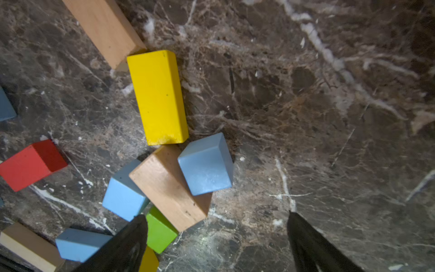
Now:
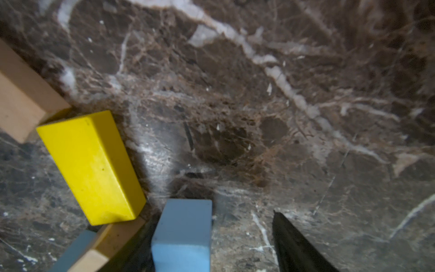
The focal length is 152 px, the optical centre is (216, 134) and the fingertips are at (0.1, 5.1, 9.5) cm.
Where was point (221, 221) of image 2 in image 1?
[248, 164]
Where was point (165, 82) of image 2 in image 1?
[220, 33]
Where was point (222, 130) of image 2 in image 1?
[259, 77]
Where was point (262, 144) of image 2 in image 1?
[291, 92]
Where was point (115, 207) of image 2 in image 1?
[169, 130]
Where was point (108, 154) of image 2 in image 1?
[173, 83]
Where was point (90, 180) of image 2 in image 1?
[155, 104]
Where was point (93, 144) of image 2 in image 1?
[164, 73]
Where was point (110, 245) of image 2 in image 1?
[164, 156]
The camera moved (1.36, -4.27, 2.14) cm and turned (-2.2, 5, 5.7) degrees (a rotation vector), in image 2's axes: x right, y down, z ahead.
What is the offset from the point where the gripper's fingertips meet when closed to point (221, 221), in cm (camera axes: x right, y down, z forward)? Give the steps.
Same point in image 1: (248, 164)
Lens distortion: small
Without the rotation = (248, 164) rotated by (2.2, -5, -5.7) degrees = (237, 155)
Shift in y = 155 - 221 = -66 px
Pixels from centre = 155 - 134 = 21 px
Depth = (focal length * move down - pixels from centre * move ahead) / shift = (152 * (-4.27) - 21 * 2.14) / (-66) = (-649.04 - 44.94) / (-66) = -693.98 / (-66) = 10.5 cm
Right of the camera: about 0.4 cm
Down from the camera: about 5.6 cm
From the fingertips = (right, down, depth) - fingertips = (0.4, 5.6, 10.5) - (0.1, 5.1, 9.5) = (0.3, 0.5, 1.0) cm
Would closing now pinch that exact spot? maybe
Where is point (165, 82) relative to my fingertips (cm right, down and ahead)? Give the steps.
Same point in image 1: (220, 33)
Lens distortion: small, but non-square pixels can throw off triangulation
Depth by eye: about 8.0 cm
Right of the camera = (x - centre x) * depth / focal length = (165 - 216) * 8.0 / 152 = -2.7 cm
Down from the camera = (y - centre y) * depth / focal length = (82 - 134) * 8.0 / 152 = -2.7 cm
From the fingertips = (right, down, depth) - fingertips = (-2.7, -2.7, 8.0) - (0.1, 5.1, 9.5) = (-2.8, -7.8, -1.5) cm
Would closing now pinch that exact spot? no
